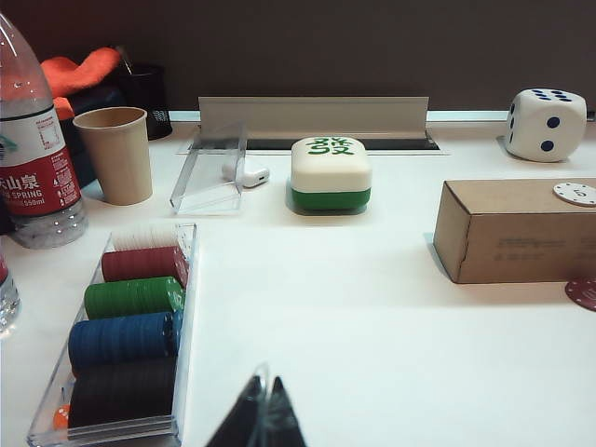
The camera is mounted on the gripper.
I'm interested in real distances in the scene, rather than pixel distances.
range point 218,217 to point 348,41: 15.3 inches
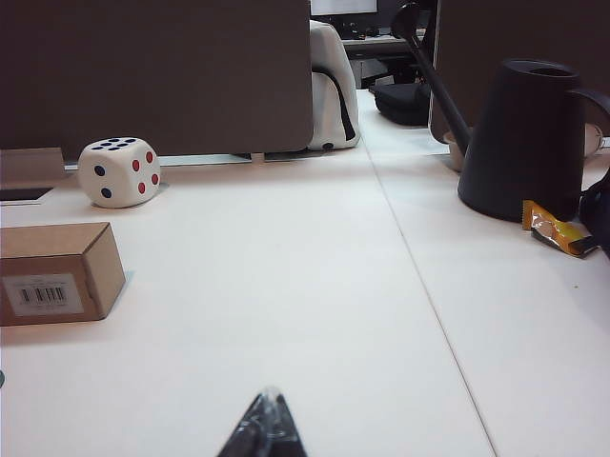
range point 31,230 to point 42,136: 16.9 inches
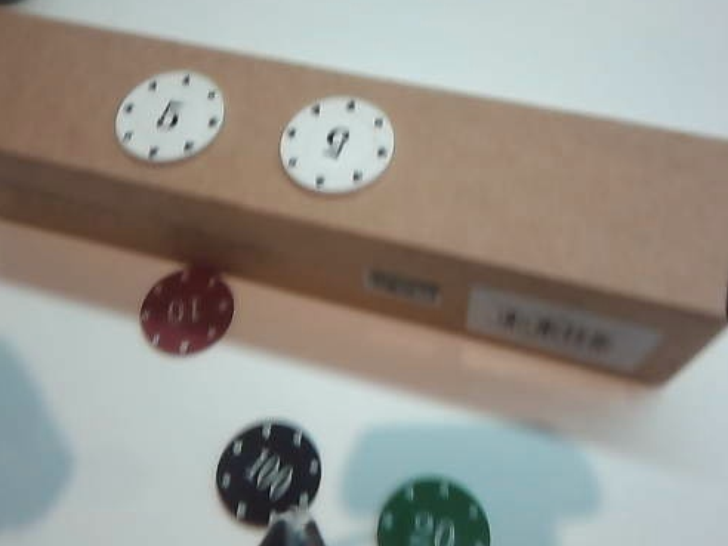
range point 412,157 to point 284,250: 2.3 inches
